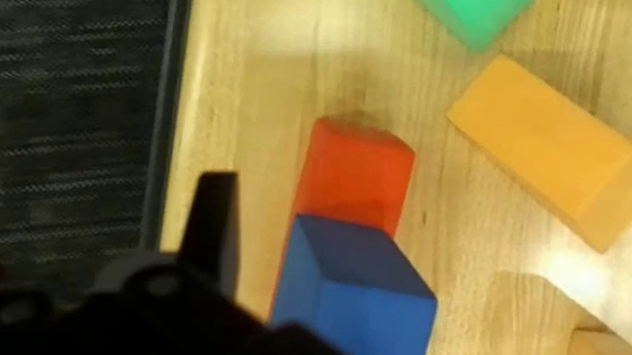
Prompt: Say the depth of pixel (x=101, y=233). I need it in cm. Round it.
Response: about 129cm

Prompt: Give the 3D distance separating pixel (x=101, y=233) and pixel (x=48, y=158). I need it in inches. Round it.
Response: about 6in

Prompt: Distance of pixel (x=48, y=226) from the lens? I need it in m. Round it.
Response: about 1.27m

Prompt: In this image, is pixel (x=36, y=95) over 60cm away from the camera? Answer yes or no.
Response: yes

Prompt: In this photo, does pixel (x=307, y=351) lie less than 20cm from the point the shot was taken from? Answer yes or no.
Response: yes

